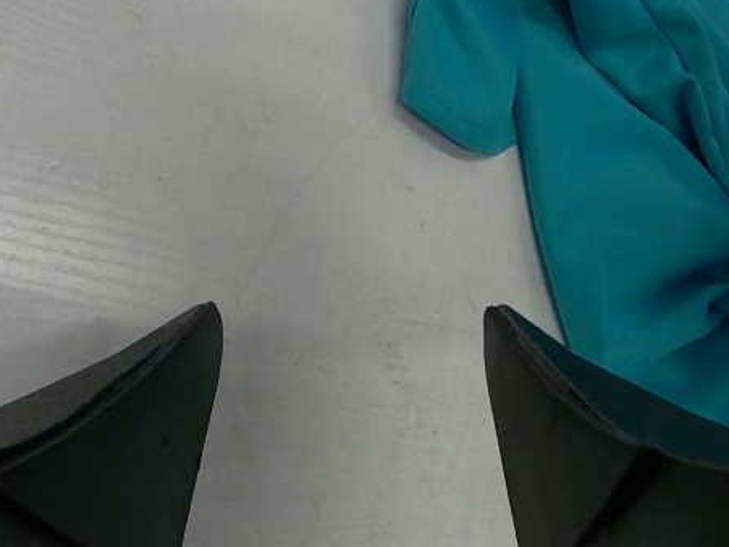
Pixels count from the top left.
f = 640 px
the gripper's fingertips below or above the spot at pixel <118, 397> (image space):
above
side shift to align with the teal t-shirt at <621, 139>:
135 mm right
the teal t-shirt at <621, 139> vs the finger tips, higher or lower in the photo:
higher
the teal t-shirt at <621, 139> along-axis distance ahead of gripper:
179 mm
